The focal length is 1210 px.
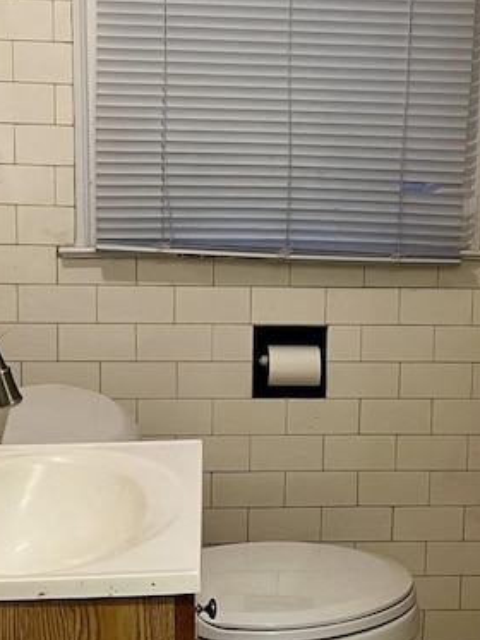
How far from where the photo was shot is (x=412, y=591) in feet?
7.89

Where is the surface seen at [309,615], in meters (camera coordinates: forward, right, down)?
(2.27, 0.13, 0.55)

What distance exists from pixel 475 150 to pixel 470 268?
27 cm

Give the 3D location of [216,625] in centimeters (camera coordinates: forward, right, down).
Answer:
(225, -4, 56)

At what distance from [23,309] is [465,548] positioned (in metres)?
1.18

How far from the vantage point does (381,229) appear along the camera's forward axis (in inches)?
106

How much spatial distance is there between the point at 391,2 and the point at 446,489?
3.71 ft

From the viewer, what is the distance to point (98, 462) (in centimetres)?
187

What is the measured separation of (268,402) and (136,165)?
2.01ft

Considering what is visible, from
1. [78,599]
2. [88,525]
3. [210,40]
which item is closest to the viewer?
[78,599]

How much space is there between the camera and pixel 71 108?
2664 mm

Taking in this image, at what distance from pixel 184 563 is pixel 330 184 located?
1362 mm

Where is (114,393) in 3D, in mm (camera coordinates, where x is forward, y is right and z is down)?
(2776, -284, 167)

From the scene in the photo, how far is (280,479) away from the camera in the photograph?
9.25 feet

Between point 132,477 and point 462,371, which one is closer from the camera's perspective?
point 132,477

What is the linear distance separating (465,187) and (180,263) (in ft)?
2.18

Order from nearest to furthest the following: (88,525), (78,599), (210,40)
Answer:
(78,599) → (88,525) → (210,40)

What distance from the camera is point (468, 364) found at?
9.14 ft

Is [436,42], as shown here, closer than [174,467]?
No

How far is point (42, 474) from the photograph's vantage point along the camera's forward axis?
1862mm

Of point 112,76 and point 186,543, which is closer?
point 186,543

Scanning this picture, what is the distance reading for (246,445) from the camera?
280cm

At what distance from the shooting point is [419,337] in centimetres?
277
